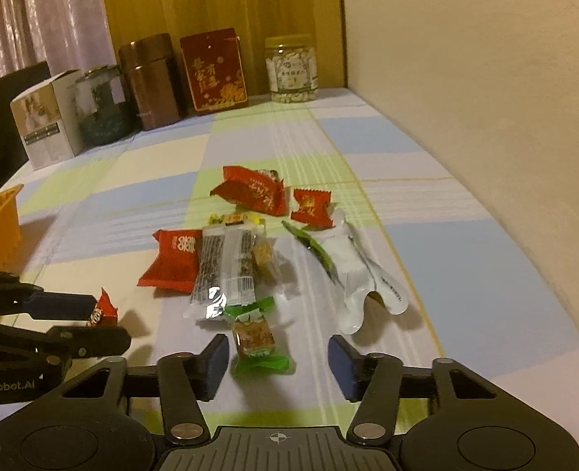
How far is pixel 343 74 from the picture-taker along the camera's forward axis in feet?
2.131

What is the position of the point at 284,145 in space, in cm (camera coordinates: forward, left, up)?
(40.9, 0.7, 12.1)

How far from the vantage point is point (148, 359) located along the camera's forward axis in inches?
6.74

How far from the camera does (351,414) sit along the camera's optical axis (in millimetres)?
138

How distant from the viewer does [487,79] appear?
0.226 m

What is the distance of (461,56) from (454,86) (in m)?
0.038

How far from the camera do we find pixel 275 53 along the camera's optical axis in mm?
529

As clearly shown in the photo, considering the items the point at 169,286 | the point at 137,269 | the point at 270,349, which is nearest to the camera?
the point at 270,349

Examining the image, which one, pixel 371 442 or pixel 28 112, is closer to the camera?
pixel 371 442

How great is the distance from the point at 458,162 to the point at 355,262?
8.61 inches

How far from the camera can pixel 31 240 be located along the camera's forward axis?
0.312 metres

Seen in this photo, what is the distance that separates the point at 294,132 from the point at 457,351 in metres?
0.379

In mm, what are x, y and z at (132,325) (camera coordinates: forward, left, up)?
(194, 111, -62)

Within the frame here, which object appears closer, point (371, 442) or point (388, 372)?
point (371, 442)

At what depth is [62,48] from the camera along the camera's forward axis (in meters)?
1.078

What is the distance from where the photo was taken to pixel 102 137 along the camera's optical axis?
21.40 inches

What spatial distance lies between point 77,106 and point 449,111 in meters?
0.675
